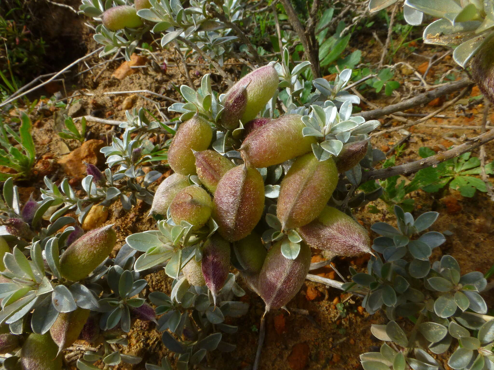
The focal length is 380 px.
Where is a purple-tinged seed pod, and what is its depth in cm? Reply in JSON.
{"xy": [336, 233], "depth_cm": 12.3}
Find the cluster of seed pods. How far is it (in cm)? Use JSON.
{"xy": [248, 195], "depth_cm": 12.1}
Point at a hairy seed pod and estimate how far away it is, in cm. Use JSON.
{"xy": [238, 202], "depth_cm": 12.0}
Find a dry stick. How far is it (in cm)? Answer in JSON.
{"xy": [417, 100], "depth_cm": 16.8}
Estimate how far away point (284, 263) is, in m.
0.128
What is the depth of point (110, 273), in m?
0.150
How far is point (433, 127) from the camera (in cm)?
24.7
